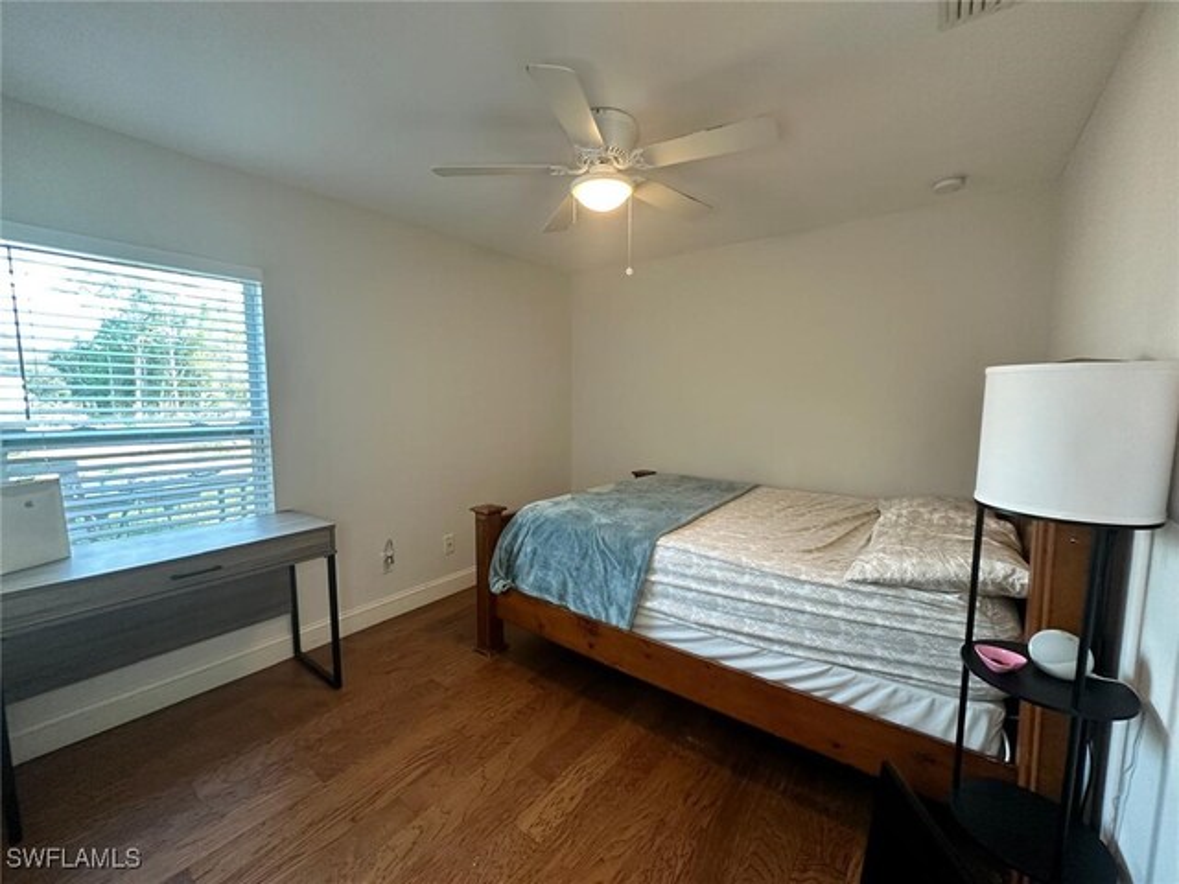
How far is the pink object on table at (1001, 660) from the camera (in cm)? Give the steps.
Opposite edges: (973, 647), (1026, 664)
True size ≈ 13.3 cm
Size in pixels = √((1026 - 973)² + (664 - 647)²) = 56 px
Focal length ≈ 480 px
Depth = focal length · true size / size in pixels = 480 · 13.3 / 56 = 114.0 cm
